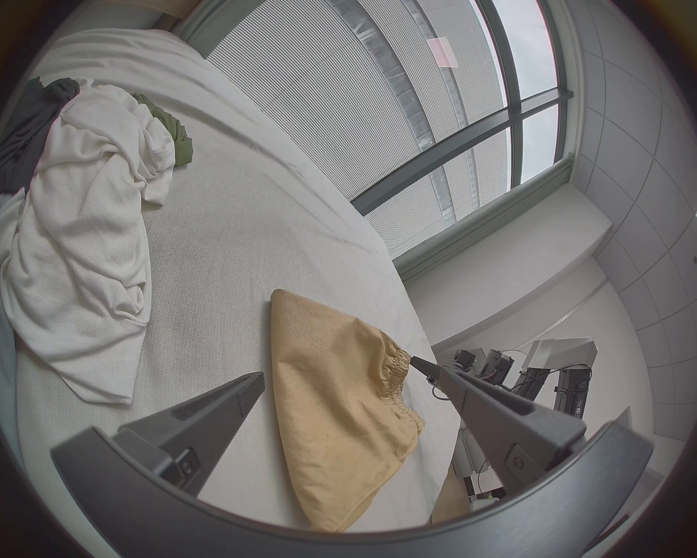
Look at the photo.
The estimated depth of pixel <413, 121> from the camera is 98 cm.
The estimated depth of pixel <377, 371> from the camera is 28 cm.
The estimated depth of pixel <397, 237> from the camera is 172 cm.
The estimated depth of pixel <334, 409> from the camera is 17 cm.
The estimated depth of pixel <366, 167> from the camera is 119 cm.
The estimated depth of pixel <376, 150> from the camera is 111 cm.
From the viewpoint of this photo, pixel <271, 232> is 29 cm away.
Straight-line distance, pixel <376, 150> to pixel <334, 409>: 139 cm.
